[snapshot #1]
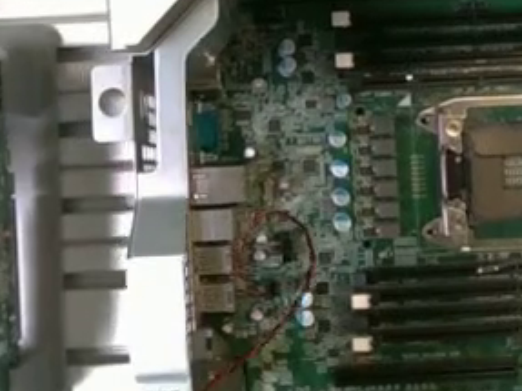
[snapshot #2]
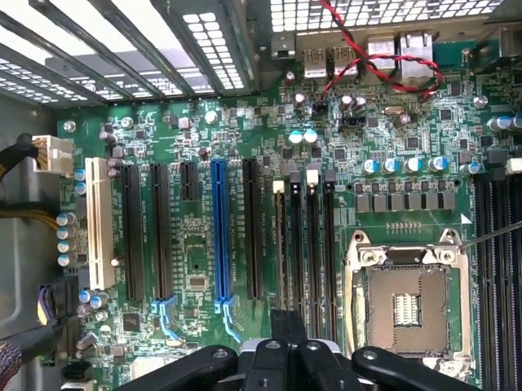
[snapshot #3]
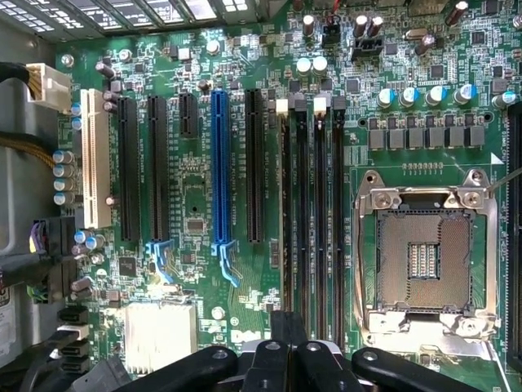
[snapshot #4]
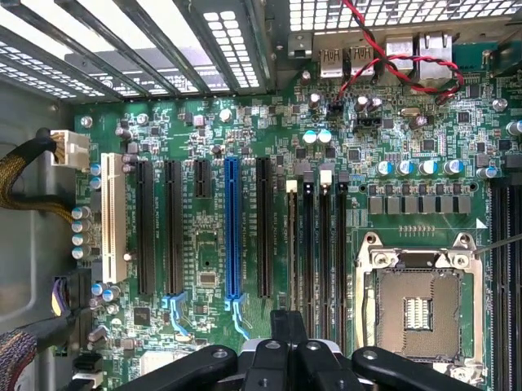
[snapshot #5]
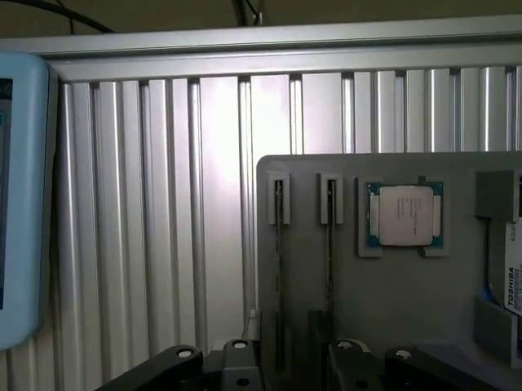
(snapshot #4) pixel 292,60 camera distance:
19.9 centimeters
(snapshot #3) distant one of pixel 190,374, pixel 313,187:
pixel 313,187
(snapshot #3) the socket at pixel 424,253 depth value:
18.2 centimeters
